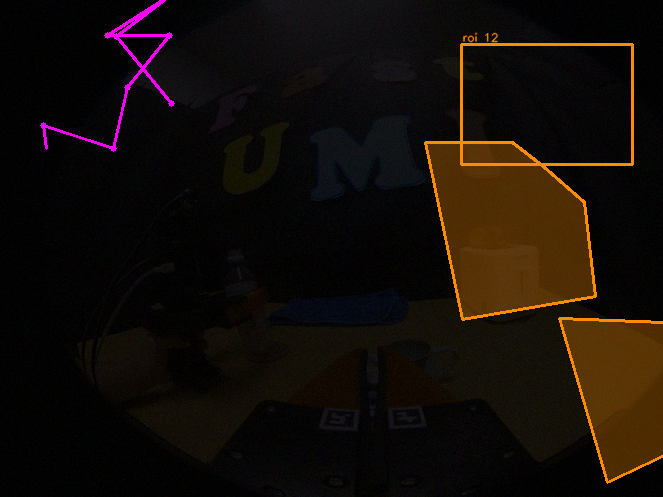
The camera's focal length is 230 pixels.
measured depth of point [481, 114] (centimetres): 51.3
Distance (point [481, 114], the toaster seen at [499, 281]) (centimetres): 69.5
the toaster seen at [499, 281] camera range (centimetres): 31.2
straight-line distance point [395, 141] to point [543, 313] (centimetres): 68.1
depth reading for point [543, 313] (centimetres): 28.1
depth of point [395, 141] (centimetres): 60.3
